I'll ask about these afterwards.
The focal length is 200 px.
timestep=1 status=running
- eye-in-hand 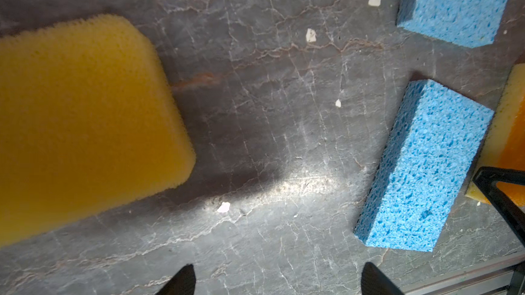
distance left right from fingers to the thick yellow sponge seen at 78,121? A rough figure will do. 8 cm to the left.
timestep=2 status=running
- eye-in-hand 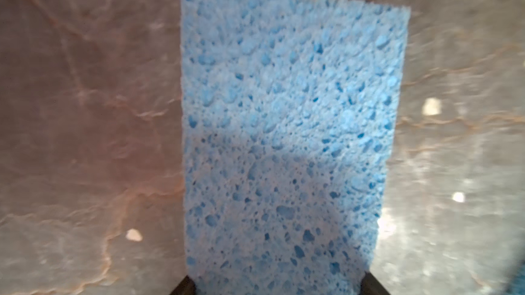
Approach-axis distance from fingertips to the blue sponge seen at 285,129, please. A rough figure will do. ~1 cm.
